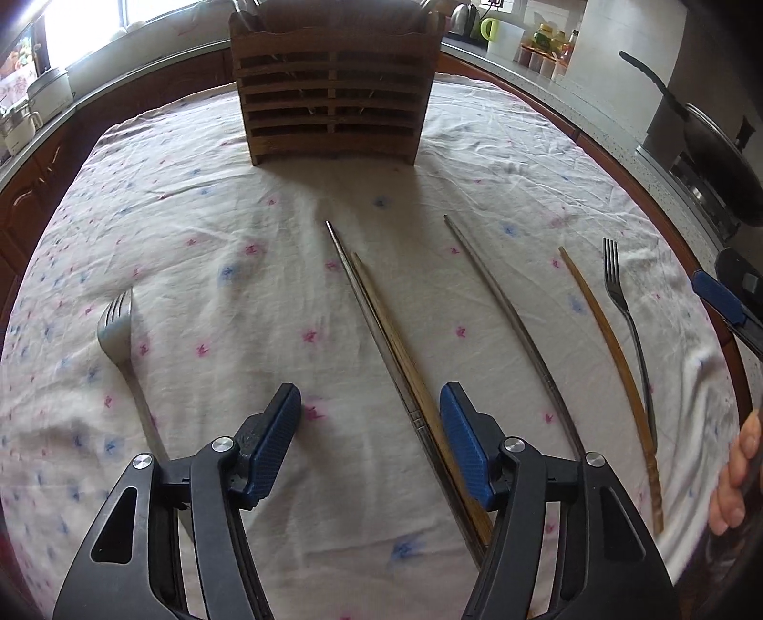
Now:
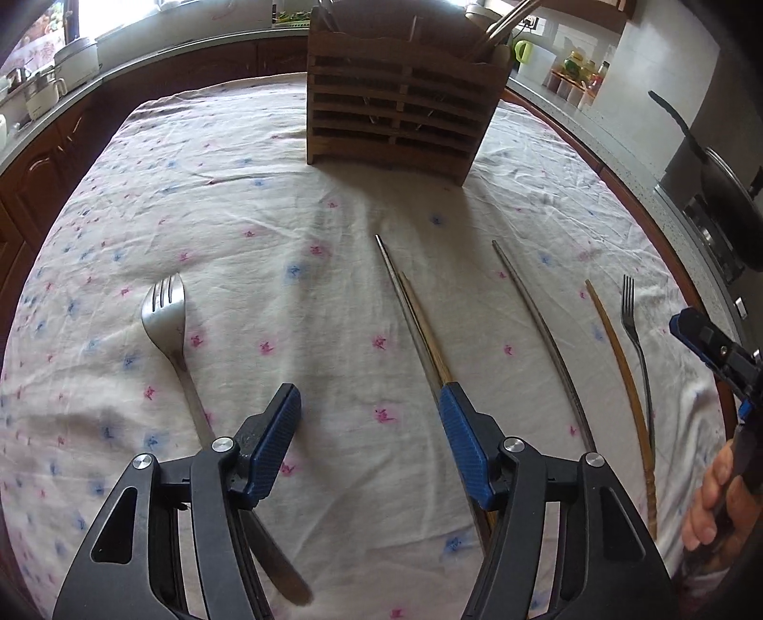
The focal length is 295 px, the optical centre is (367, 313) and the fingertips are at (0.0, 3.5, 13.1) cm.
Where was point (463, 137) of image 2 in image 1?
[403, 113]
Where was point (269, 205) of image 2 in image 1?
[212, 212]
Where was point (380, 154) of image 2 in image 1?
[322, 144]
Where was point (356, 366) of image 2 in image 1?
[286, 362]
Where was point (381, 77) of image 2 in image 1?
[309, 68]
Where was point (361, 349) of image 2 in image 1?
[291, 344]
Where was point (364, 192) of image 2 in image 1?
[305, 185]
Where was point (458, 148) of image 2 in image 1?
[399, 125]
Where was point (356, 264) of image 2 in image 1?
[290, 259]
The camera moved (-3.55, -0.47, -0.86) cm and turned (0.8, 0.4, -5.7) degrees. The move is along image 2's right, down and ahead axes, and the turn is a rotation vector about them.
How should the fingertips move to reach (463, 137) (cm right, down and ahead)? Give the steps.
In image 1: (403, 113)
Lens distortion: too large to triangulate
Depth ≈ 19.9 cm
Right of the camera ≈ 7.8 cm
Down from the camera ≈ -14.3 cm
Offset = (right, down, depth) - fingertips = (7.8, -14.3, 19.9) - (0.0, 3.5, 13.1) = (7.8, -17.8, 6.8) cm
Between the fingers? no
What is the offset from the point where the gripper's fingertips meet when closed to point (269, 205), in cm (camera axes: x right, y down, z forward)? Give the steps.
In image 1: (212, 212)
Lens distortion: too large to triangulate
Depth ≈ 18.7 cm
Right of the camera ≈ -6.7 cm
Down from the camera ≈ -7.4 cm
Offset = (right, down, depth) - fingertips = (-6.7, -7.4, 18.7) - (0.0, 3.5, 13.1) = (-6.7, -10.9, 5.6) cm
Between the fingers? no
